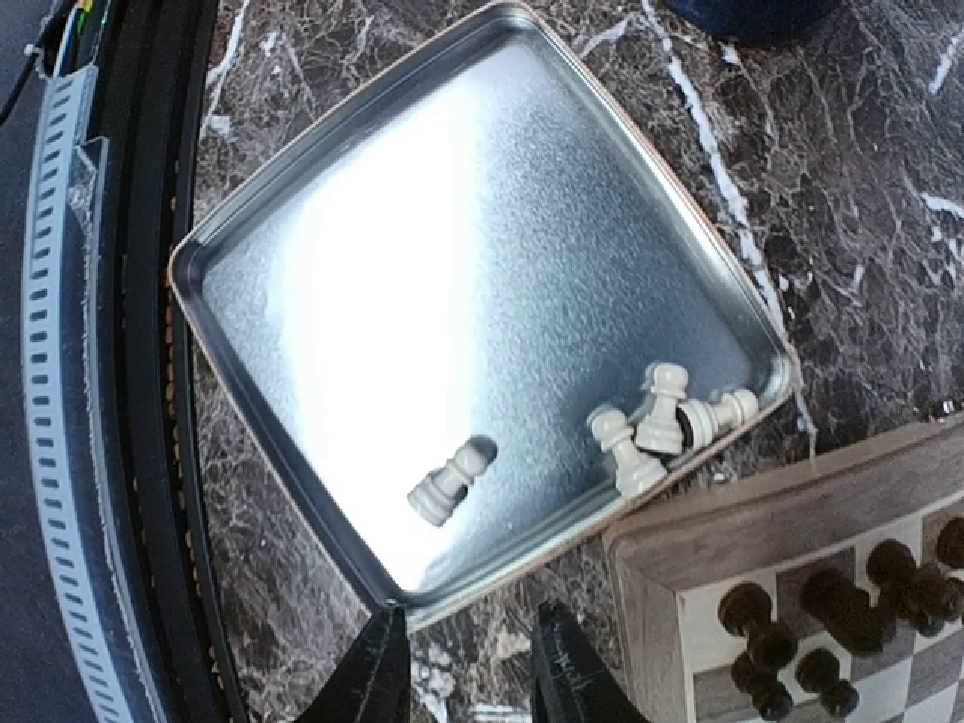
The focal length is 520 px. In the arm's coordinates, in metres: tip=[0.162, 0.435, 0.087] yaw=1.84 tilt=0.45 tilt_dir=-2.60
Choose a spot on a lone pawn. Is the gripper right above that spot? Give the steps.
Lone pawn: pixel (449, 482)
Spot straight below the gripper: (499, 513)
Offset right in the picture ≈ -0.015 m
Offset up in the picture ≈ 0.012 m
Picture right, in the arm's axes = (cos(yaw), sin(yaw)) = (cos(1.84), sin(1.84)) = (-0.266, 0.964)
Picture up, in the arm's axes = (-sin(yaw), cos(yaw)) = (-0.964, -0.266)
Move = offset right × picture right + offset up × picture up = -0.015 × (-0.266, 0.964) + 0.012 × (-0.964, -0.266) = (-0.008, -0.018) m
Target = tip + move = (0.162, 0.435) + (-0.008, -0.018) = (0.154, 0.417) m
Distance to move = √((-0.008)² + (-0.018)²) = 0.01970 m
Lined up (within 0.02 m)? 0.01970 < 0.02, so yes
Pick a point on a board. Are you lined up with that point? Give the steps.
Board: pixel (684, 579)
Spot straight below the gripper: (499, 513)
Offset right in the picture ≈ 0.058 m
Offset up in the picture ≈ -0.015 m
Picture right, in the arm's axes = (cos(yaw), sin(yaw)) = (cos(1.84), sin(1.84)) = (-0.266, 0.964)
Picture up, in the arm's axes = (-sin(yaw), cos(yaw)) = (-0.964, -0.266)
Move = offset right × picture right + offset up × picture up = 0.058 × (-0.266, 0.964) + (-0.015) × (-0.964, -0.266) = (-0.001, 0.060) m
Target = tip + move = (0.162, 0.435) + (-0.001, 0.060) = (0.161, 0.495) m
Distance to move = √((-0.001)² + 0.060²) = 0.060 m
Lined up (within 0.02 m)? 0.060 ≥ 0.02, so no
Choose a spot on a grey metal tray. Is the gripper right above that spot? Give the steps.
Grey metal tray: pixel (302, 183)
Spot straight below the gripper: (499, 513)
Offset right in the picture ≈ -0.072 m
Offset up in the picture ≈ 0.118 m
Picture right, in the arm's axes = (cos(yaw), sin(yaw)) = (cos(1.84), sin(1.84)) = (-0.266, 0.964)
Picture up, in the arm's axes = (-sin(yaw), cos(yaw)) = (-0.964, -0.266)
Move = offset right × picture right + offset up × picture up = -0.072 × (-0.266, 0.964) + 0.118 × (-0.964, -0.266) = (-0.095, -0.101) m
Target = tip + move = (0.162, 0.435) + (-0.095, -0.101) = (0.067, 0.334) m
Distance to move = √((-0.095)² + (-0.101)²) = 0.139 m
Lined up (within 0.02 m)? 0.139 ≥ 0.02, so no
